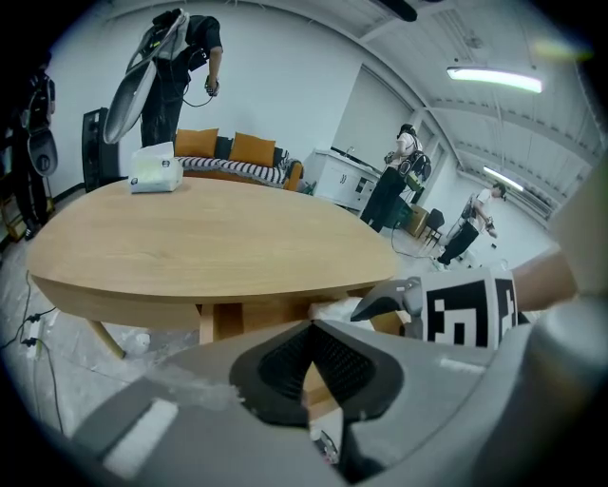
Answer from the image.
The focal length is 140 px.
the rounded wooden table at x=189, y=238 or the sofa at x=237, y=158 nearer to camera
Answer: the rounded wooden table
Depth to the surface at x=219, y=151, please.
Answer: ~141.6 cm
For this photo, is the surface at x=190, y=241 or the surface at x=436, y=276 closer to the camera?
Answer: the surface at x=436, y=276
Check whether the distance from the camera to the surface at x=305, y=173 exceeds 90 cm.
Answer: yes
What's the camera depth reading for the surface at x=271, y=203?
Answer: ~39.0 cm
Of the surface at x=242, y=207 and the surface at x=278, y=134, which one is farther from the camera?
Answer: the surface at x=278, y=134
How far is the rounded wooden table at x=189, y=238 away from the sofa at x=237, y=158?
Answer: ~170.6 cm
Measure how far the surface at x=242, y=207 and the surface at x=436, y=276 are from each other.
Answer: ~36.0 cm
